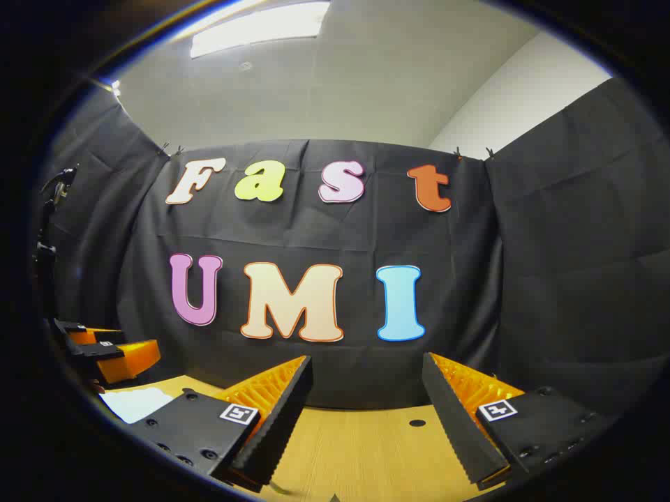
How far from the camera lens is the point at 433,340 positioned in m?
0.667

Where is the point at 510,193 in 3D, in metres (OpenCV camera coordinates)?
(0.779, -0.310, 0.743)

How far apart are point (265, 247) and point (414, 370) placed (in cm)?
72.3

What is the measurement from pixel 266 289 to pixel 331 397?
488 millimetres

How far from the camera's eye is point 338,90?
56.45 inches

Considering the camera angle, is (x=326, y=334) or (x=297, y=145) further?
(x=297, y=145)

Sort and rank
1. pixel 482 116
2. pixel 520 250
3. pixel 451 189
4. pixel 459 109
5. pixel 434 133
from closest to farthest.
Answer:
pixel 520 250, pixel 451 189, pixel 482 116, pixel 459 109, pixel 434 133

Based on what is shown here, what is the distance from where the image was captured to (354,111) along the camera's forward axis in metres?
1.668

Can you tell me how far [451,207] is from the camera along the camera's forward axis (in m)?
0.825

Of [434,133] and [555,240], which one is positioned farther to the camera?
[434,133]

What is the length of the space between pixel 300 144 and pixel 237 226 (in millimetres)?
513

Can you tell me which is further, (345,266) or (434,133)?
(434,133)

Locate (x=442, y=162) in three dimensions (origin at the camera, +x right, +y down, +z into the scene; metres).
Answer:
(0.497, -0.490, 0.899)

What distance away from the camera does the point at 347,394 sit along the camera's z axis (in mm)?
620

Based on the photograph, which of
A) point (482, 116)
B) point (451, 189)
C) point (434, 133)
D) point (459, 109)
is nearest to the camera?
point (451, 189)

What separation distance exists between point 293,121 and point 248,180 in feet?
4.886

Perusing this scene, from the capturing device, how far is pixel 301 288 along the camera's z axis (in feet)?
2.403

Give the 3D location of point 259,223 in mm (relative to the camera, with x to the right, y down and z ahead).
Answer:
(-286, -117, 796)

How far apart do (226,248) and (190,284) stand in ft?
0.711

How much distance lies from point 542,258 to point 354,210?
30.04 inches

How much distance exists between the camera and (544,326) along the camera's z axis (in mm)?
474

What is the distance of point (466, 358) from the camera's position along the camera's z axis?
0.654 meters

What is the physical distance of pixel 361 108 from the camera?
162.5cm
